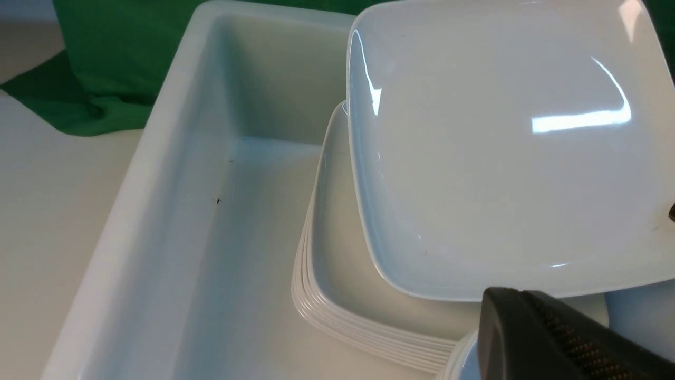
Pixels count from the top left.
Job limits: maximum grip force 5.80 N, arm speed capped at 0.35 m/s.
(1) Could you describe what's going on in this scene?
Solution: A pale plastic bin holds a stack of white plates with rounded corners, and another white plate is tilted above the stack. A dark gripper reaches in from the lower right. Green fabric lies behind the bin on a light surface.
(2) Estimate the real-world distance between the point at (446, 139) and the point at (47, 222).
Solution: ~37 cm
(3) Report the depth value at the point at (47, 222).
Solution: ~45 cm
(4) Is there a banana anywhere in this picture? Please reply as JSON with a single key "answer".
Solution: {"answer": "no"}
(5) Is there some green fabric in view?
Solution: Yes, there is.
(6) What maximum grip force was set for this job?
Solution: 5.80 N
